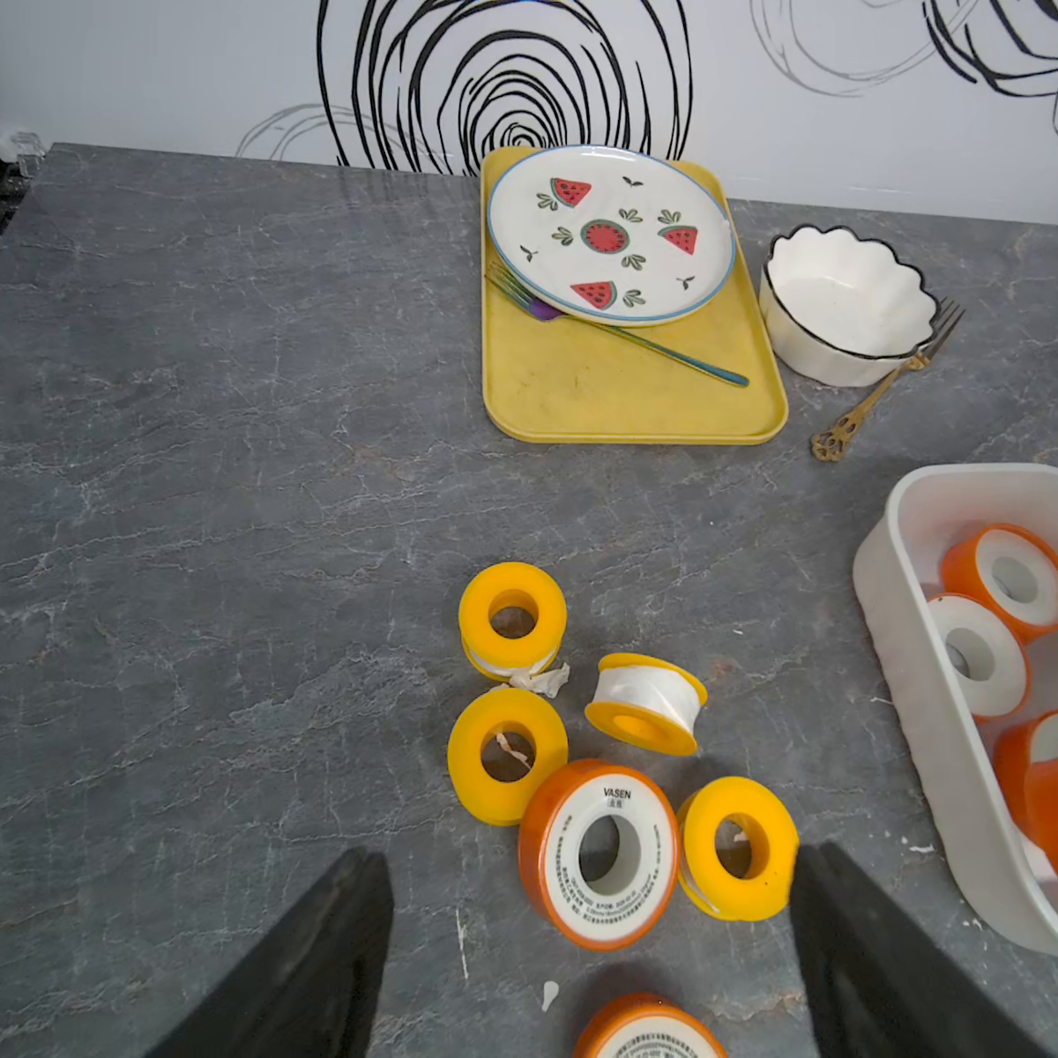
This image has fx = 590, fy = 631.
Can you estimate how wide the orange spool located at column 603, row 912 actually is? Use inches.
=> Maybe 2.9 in.
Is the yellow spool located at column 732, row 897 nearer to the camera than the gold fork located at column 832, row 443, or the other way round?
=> The yellow spool is closer to the camera.
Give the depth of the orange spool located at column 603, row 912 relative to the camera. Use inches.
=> 10.1 in from the camera.
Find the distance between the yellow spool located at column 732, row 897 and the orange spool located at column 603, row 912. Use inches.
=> That's roughly 2.4 in.
